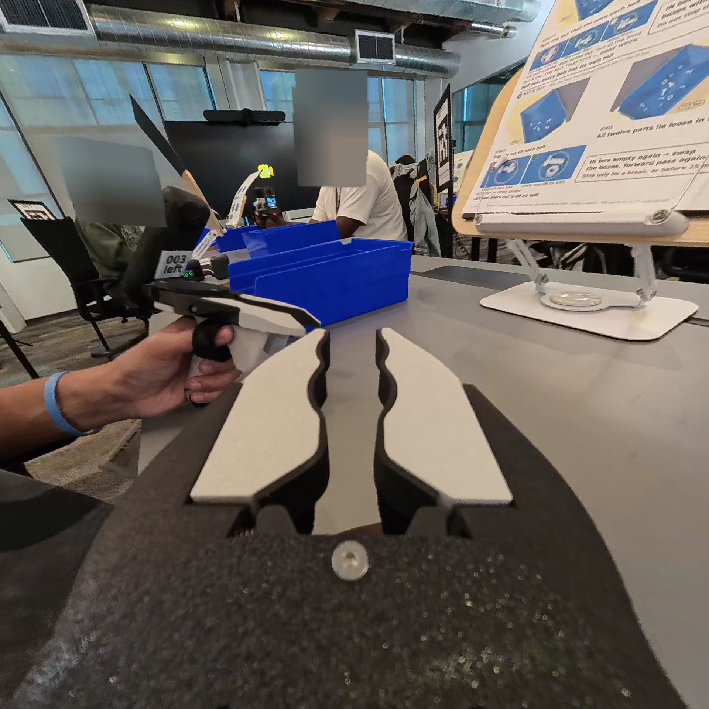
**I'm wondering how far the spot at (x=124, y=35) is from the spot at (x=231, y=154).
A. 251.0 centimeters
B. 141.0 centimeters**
B

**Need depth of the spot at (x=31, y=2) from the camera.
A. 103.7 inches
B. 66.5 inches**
A

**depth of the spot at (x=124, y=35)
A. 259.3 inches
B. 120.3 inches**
B

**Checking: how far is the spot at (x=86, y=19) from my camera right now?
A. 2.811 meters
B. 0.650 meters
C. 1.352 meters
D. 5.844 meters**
A

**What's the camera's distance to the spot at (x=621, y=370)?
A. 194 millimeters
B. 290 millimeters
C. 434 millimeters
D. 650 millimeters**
B

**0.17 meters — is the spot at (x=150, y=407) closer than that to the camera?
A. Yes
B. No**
B

